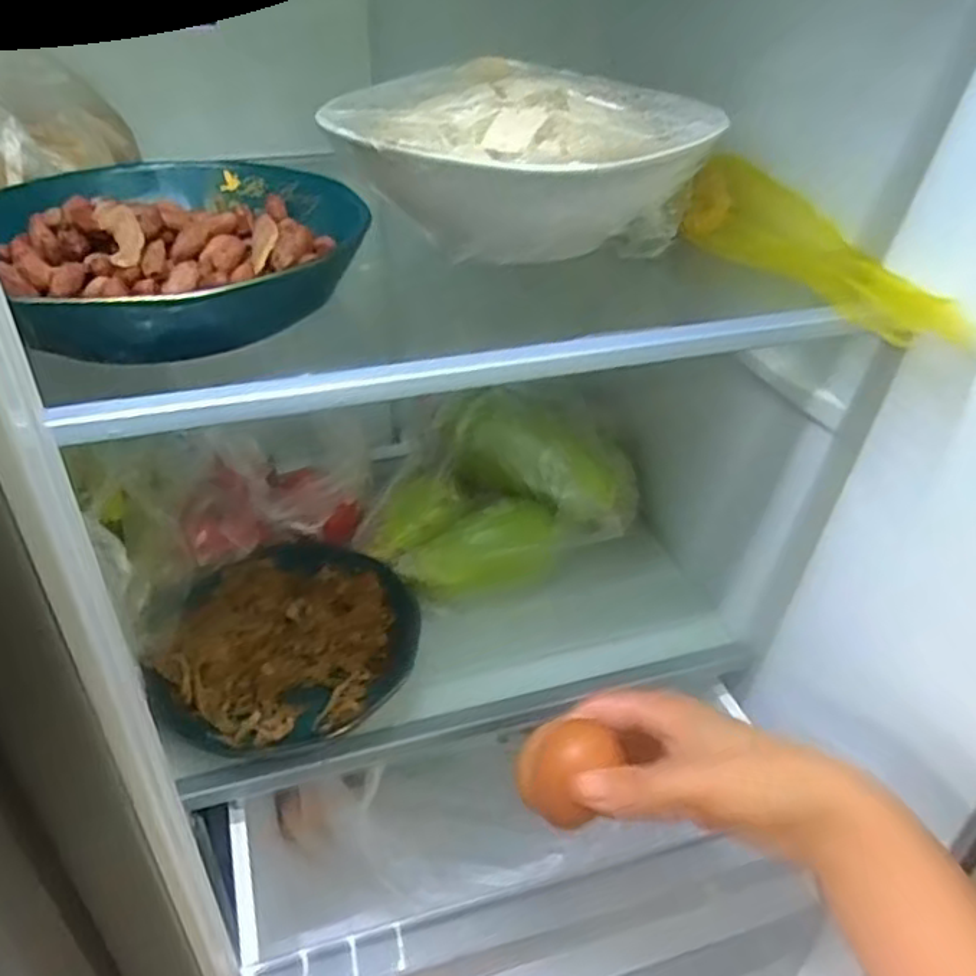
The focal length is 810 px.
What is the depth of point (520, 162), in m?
0.373
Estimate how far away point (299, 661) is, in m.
0.504
